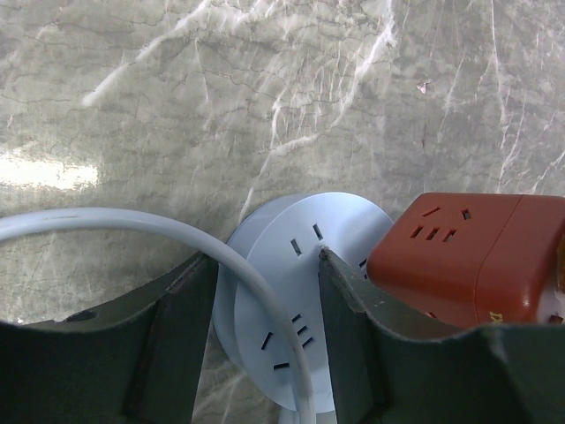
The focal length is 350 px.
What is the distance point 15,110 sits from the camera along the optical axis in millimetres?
125

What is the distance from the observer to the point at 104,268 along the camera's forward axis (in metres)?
0.139

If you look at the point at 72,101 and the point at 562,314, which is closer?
the point at 562,314

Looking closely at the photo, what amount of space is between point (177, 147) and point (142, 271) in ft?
0.183

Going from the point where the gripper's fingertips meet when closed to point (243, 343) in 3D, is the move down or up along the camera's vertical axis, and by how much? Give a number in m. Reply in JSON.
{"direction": "down", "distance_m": 0.033}

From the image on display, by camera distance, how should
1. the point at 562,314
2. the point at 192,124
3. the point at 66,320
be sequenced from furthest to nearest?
1. the point at 192,124
2. the point at 562,314
3. the point at 66,320

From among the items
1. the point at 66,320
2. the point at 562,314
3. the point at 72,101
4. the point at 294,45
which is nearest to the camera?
the point at 66,320

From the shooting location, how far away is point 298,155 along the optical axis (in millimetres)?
181

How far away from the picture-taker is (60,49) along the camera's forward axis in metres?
0.131

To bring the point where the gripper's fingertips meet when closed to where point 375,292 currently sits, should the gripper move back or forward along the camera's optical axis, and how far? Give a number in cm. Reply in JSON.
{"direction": "back", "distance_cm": 5.3}

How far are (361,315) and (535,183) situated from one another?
295mm

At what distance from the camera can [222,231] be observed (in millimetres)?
162

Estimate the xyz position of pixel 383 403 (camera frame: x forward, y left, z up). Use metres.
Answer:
(0.065, -0.019, -0.036)

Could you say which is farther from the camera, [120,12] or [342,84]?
[342,84]

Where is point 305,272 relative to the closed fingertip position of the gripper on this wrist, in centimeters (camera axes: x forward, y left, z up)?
(0.1, -1.7, -0.8)

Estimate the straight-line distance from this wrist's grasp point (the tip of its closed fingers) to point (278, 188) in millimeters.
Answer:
41

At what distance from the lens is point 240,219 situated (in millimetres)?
166

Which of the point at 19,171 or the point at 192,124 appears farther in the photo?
the point at 192,124

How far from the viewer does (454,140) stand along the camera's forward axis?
241mm

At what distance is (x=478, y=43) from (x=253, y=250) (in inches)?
9.52

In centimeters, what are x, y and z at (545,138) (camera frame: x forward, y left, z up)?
(29.9, -23.1, 6.7)

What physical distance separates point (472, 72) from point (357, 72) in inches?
4.35

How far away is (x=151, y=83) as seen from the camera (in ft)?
0.482

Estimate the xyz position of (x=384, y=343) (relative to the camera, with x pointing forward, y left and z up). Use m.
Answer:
(0.059, -0.018, -0.022)

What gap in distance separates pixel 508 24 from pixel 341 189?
8.47 inches

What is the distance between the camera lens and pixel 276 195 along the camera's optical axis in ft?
0.575
